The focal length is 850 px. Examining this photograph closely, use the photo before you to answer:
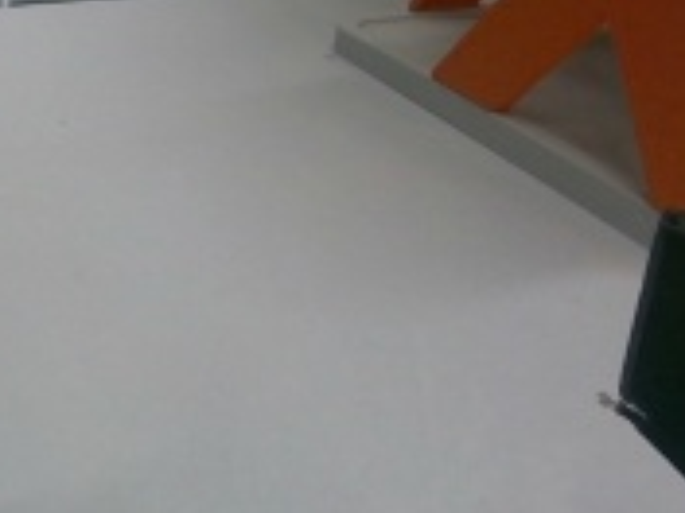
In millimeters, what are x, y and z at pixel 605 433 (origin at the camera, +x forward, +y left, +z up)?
(204, -56, -39)

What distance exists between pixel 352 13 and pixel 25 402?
32.9cm

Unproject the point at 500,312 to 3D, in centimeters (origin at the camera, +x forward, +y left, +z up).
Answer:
(23.8, -4.0, -1.5)

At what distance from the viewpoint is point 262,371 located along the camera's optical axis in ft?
0.667

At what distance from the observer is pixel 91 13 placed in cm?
42.0

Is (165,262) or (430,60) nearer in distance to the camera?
(165,262)

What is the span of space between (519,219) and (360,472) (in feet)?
0.419

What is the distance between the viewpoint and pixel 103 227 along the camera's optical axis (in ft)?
0.812

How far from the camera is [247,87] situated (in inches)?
13.92

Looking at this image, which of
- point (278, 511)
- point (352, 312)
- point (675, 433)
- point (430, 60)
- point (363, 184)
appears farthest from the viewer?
point (430, 60)

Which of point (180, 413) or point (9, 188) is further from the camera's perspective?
point (9, 188)

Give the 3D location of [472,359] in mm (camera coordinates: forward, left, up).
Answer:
(219, -30, -25)

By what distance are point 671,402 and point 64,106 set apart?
27.2 centimetres

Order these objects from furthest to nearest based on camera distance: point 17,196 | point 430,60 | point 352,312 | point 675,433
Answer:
point 430,60, point 17,196, point 352,312, point 675,433

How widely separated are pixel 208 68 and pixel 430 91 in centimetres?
9.6

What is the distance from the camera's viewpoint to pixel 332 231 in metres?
0.263

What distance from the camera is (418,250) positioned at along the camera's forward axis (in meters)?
0.259

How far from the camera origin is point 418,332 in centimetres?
22.5

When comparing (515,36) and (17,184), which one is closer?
(17,184)

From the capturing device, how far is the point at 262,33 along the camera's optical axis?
1.375 feet

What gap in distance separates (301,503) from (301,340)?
0.171 ft

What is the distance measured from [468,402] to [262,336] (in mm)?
50

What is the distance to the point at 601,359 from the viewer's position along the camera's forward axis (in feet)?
0.745
